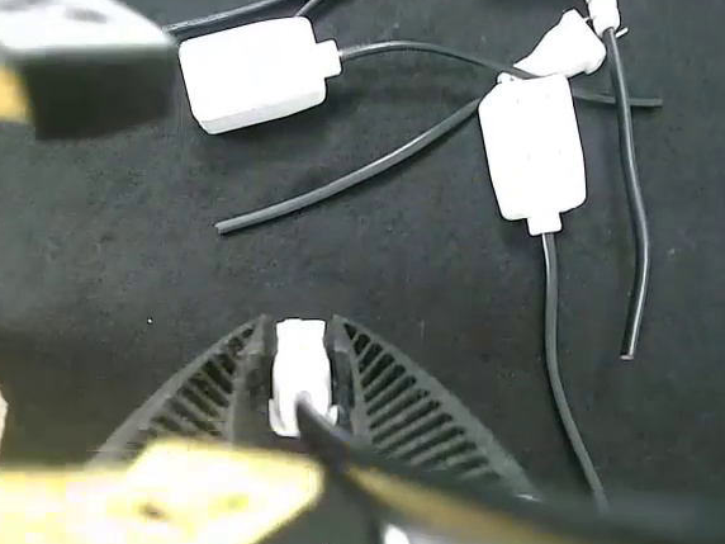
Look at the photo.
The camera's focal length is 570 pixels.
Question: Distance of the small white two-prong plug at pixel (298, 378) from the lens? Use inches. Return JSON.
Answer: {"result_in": 4.7}

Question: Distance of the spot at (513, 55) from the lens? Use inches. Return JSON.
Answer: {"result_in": 9.3}

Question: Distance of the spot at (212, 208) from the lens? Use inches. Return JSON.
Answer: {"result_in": 8.7}

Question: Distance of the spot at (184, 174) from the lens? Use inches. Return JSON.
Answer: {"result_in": 8.8}

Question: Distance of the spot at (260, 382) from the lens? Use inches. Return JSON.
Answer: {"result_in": 4.5}

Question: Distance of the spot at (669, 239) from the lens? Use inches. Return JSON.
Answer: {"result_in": 9.1}

